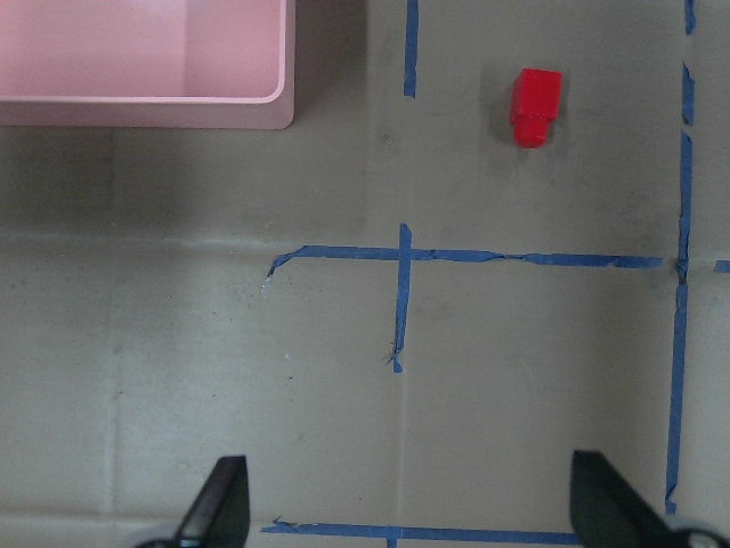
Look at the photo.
I'm wondering whether the red block at pixel (534, 105) is less wide than 2 cm.
A) No B) Yes

A

Longest visible extent of the red block at pixel (534, 105)?
A) 12 cm B) 6 cm C) 2 cm D) 3 cm

B

Along the viewing direction, how far away is the red block at pixel (534, 105)?
A) 75 cm B) 42 cm

B

